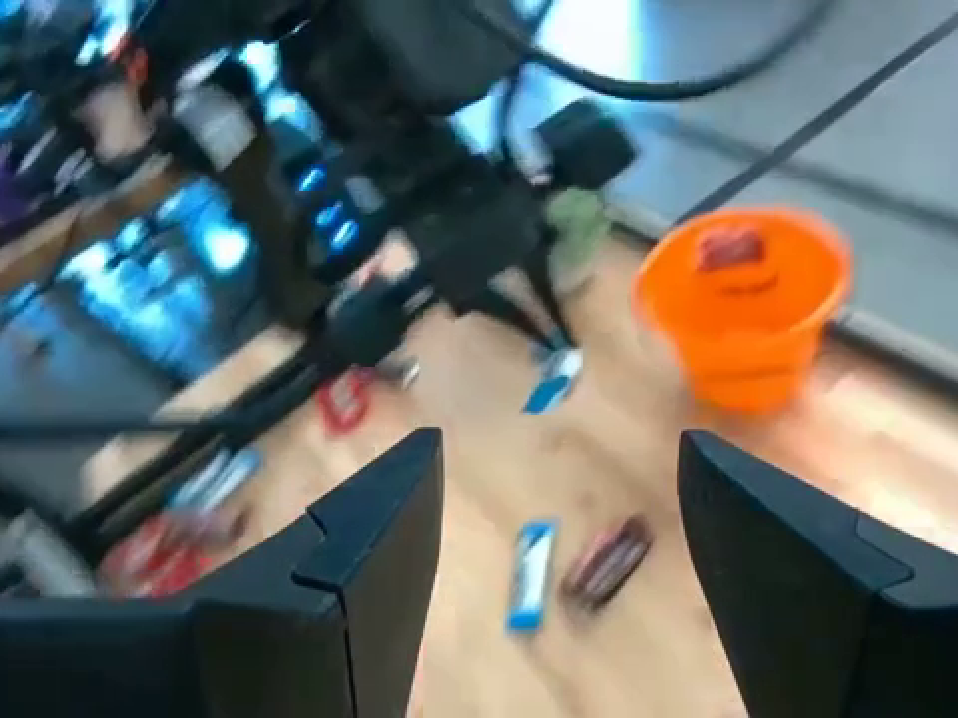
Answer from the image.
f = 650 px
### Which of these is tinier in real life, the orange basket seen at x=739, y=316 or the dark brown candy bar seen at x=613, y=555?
the dark brown candy bar

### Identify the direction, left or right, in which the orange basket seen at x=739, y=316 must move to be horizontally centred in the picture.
left

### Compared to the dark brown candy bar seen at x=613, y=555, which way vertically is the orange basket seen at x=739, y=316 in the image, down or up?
up

